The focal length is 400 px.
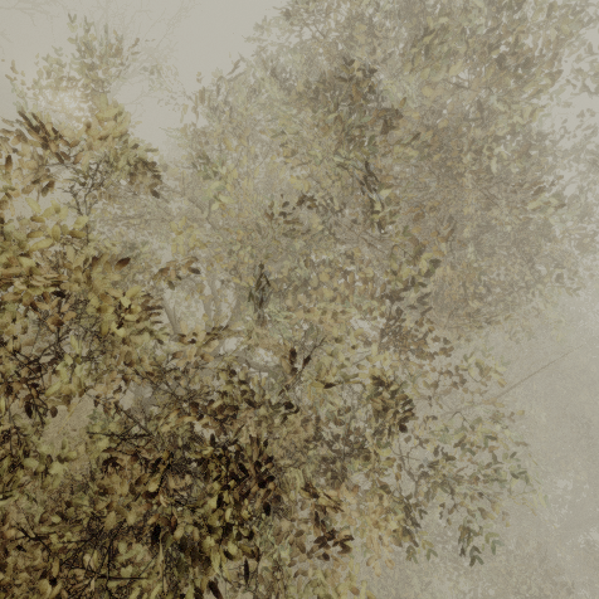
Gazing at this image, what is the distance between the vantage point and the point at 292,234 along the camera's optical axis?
3.82m

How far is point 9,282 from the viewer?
258 centimetres

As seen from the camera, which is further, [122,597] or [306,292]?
[306,292]

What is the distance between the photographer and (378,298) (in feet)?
18.2

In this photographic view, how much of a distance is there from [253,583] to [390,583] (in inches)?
465

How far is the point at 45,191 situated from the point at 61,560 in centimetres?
299

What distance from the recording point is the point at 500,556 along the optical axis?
44.5 feet

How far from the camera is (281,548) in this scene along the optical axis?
547 cm

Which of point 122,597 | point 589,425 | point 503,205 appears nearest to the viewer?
point 122,597

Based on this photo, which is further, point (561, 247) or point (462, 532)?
point (561, 247)

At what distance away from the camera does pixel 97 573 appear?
348 centimetres

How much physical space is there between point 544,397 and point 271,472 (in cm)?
1278

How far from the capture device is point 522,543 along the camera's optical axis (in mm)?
15366

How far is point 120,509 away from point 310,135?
13.0ft

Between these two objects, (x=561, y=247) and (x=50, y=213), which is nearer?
(x=50, y=213)

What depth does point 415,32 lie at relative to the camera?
18.1ft

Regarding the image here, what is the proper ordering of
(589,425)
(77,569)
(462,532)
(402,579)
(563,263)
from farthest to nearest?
(402,579) → (589,425) → (563,263) → (462,532) → (77,569)

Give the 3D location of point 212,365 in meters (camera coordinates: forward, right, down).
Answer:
(11.86, -2.62, 1.90)

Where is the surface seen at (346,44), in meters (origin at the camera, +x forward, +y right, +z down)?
(5.64, 0.67, -3.69)

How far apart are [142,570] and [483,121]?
257 inches

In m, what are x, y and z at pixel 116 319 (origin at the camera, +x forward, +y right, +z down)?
(3.75, -1.76, 0.18)

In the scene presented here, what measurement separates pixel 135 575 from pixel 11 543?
1.19 metres

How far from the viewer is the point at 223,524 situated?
297 centimetres
